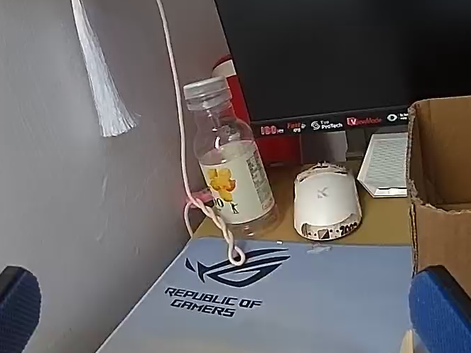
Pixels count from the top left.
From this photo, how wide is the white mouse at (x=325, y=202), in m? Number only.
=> 0.060
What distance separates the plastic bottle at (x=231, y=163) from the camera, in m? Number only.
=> 0.387
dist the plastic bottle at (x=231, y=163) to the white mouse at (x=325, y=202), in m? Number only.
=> 0.090
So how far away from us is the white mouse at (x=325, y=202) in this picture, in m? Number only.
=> 0.383
